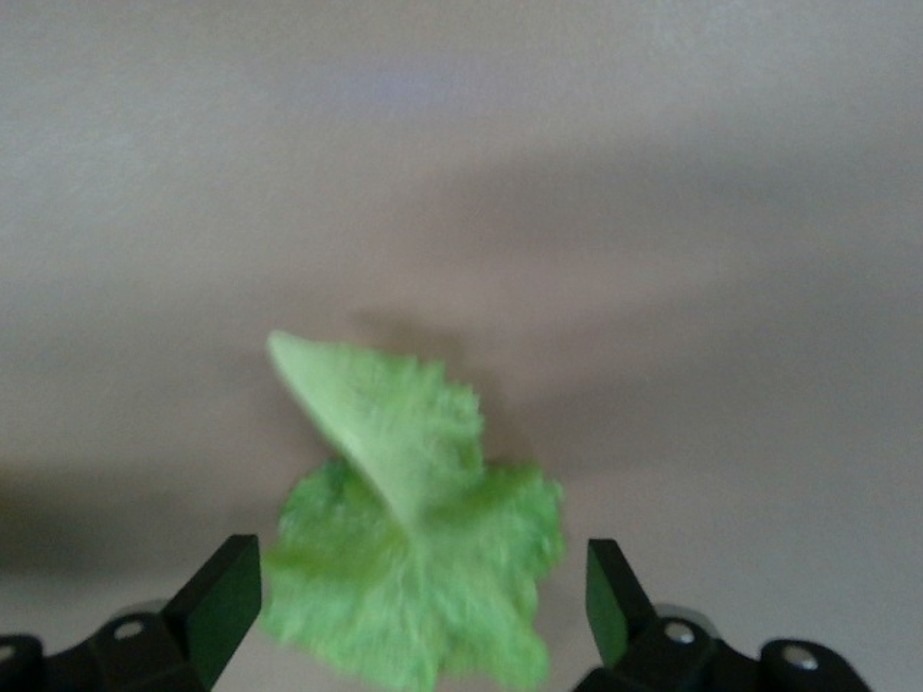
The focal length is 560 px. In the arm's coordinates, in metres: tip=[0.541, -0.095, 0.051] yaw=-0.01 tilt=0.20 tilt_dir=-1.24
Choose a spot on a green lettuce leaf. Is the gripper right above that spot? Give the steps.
Green lettuce leaf: pixel (408, 558)
Spot straight below the gripper: (427, 507)
Gap right in the image: about -0.007 m
Gap up in the image: about -0.022 m
Image right, in the arm's axes = (cos(yaw), sin(yaw)) = (cos(-0.01), sin(-0.01)) = (1.000, -0.010)
Image up, in the arm's axes = (-sin(yaw), cos(yaw)) = (0.010, 1.000)
Move = gap right * image right + gap up * image up = -0.007 * (1.000, -0.010) + (-0.022) * (0.010, 1.000) = (-0.007, -0.022) m
Target = tip + move = (0.541, -0.095) + (-0.007, -0.022) = (0.534, -0.117) m
Distance to move = sqrt((-0.007)^2 + (-0.022)^2) = 0.023 m
Lined up (within 0.02 m)? 0.023 >= 0.02, so no
